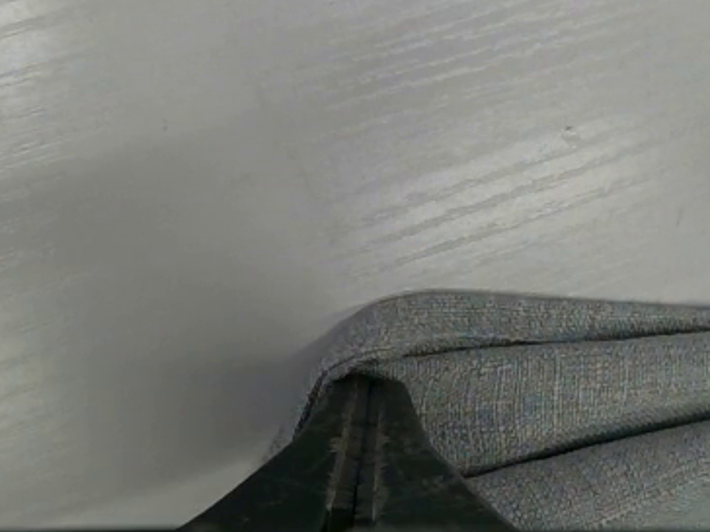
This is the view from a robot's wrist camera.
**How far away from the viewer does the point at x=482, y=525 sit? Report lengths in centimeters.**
The point at x=482, y=525 sits about 7.6 centimeters away.

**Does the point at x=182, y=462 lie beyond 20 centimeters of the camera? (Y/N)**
N

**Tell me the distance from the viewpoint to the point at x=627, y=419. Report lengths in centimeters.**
Depth: 15.6 centimeters.

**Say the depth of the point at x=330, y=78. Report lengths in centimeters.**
That's 12.6 centimeters.

